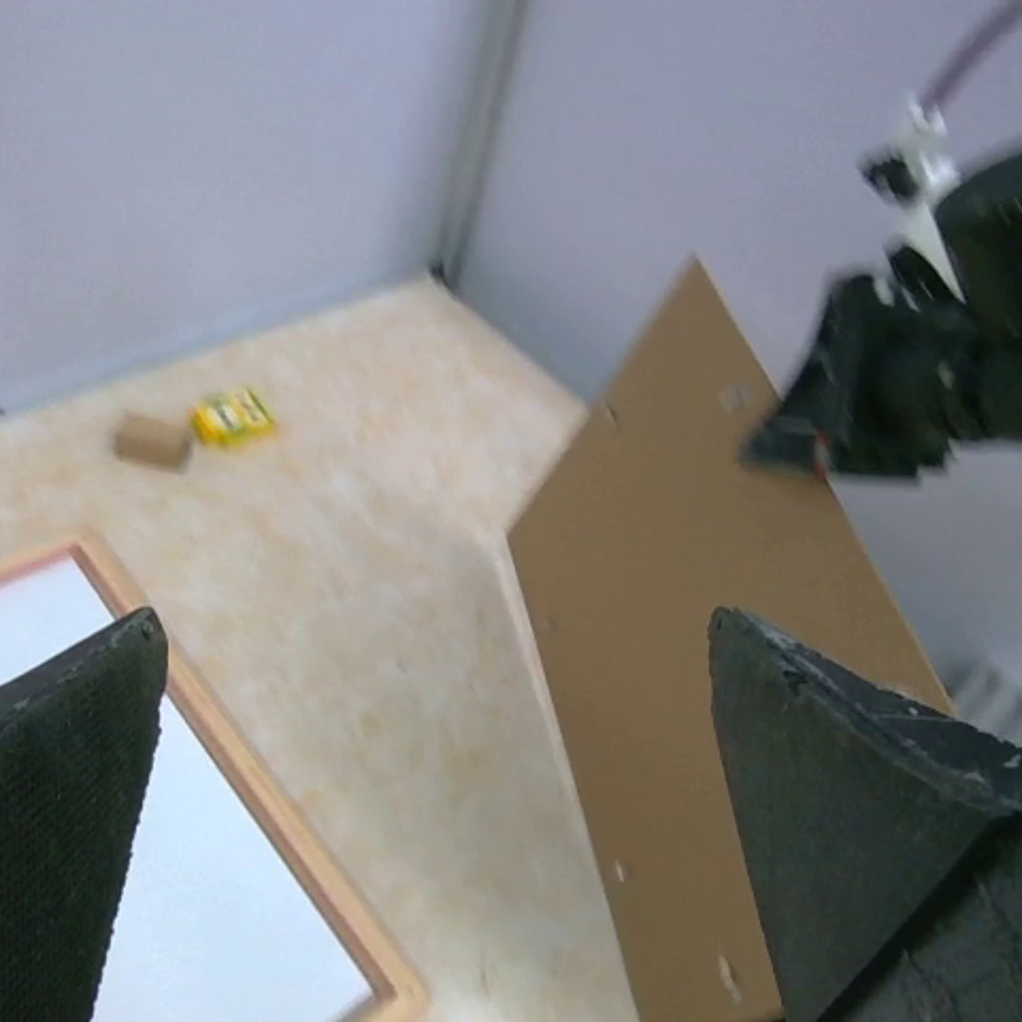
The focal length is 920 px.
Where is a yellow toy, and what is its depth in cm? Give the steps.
Pixel: (233, 416)
Edges: (195, 429), (265, 406)
Span in pixels = √((265 - 195)² + (429 - 406)²) = 74 px
Physical span ≈ 6.8 cm
Distance from the camera = focal length · physical span / span in pixels = 920 · 6.8 / 74 = 84.5 cm
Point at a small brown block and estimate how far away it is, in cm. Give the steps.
Pixel: (150, 441)
Edges: (115, 433), (190, 450)
Span in pixels = √((190 - 115)² + (450 - 433)²) = 77 px
Physical span ≈ 6.6 cm
Distance from the camera = focal length · physical span / span in pixels = 920 · 6.6 / 77 = 78.9 cm
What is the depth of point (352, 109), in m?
0.883
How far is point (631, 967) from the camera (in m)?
0.598
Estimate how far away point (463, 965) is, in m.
0.582
